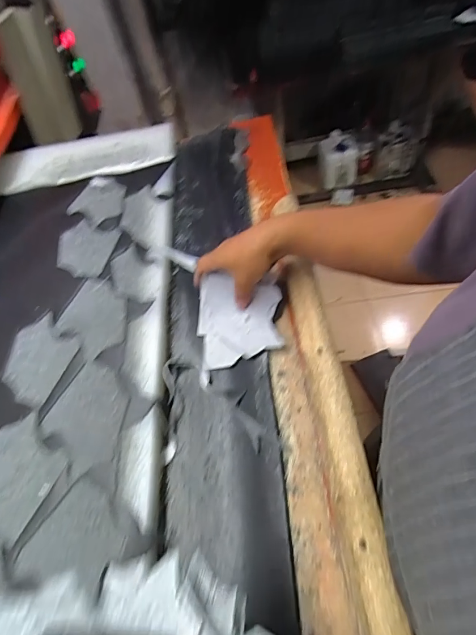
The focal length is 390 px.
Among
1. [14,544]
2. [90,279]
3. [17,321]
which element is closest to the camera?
[14,544]

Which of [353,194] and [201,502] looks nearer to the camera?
[201,502]

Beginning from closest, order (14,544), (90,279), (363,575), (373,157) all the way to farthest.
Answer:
(363,575) < (14,544) < (90,279) < (373,157)

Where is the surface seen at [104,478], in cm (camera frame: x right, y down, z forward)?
(-14.8, 17.8, 43.8)

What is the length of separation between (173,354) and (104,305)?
0.420ft

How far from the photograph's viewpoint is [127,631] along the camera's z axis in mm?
251

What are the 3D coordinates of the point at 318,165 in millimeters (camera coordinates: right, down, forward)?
(411, -778, 2025)

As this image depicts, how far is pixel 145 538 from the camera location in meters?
0.399

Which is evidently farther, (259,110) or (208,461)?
(259,110)

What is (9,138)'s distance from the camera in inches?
30.60

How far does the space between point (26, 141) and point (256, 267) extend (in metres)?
0.643

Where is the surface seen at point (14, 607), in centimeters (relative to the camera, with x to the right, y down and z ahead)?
(-13.4, 17.4, 23.7)

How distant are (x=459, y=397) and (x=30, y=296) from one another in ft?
2.311

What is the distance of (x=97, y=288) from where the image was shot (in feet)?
1.958

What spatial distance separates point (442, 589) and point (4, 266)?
0.770 meters

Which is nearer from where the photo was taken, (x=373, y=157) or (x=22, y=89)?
(x=22, y=89)

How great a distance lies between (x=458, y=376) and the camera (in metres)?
0.219

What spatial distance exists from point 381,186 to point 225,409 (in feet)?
6.005

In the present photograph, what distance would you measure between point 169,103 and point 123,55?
0.299 metres

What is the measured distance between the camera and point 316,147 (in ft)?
6.425

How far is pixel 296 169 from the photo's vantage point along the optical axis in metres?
2.033

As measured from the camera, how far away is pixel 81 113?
1.003 metres

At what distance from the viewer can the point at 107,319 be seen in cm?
56.9
